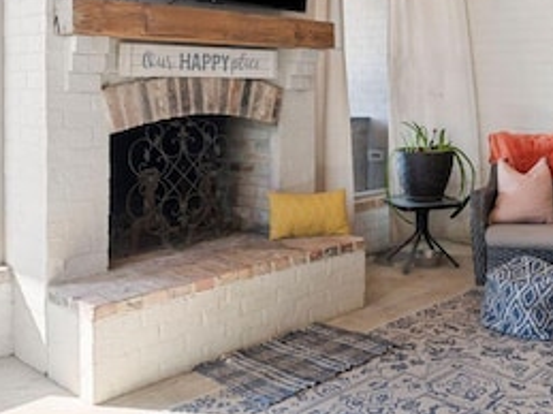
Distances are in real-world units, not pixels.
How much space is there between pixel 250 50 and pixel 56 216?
4.07ft

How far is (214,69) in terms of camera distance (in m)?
3.74

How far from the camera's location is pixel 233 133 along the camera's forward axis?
4.36 meters

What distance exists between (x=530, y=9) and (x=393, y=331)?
257 centimetres

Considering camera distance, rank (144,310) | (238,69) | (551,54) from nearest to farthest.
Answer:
1. (144,310)
2. (238,69)
3. (551,54)

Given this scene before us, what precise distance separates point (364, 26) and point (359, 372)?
3.13 metres

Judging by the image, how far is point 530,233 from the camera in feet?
12.8

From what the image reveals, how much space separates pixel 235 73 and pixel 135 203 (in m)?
0.82

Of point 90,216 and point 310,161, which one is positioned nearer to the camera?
point 90,216

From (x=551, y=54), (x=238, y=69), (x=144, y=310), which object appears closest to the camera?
(x=144, y=310)

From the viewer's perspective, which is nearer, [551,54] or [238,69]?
[238,69]

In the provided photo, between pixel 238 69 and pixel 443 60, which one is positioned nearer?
pixel 238 69

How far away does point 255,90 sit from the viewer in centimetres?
397

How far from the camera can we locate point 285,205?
403 centimetres

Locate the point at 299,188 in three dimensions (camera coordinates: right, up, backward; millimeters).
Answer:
(145, 107, -4223)

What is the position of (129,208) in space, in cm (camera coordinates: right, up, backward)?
(-70, 1, -390)

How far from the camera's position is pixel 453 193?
527cm

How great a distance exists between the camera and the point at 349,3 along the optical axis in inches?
220

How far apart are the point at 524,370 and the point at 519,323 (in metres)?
0.38

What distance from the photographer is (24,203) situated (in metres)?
3.55

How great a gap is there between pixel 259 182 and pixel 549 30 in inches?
88.6

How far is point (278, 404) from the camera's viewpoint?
296 cm

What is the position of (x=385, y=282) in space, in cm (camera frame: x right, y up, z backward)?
(67, -46, -448)
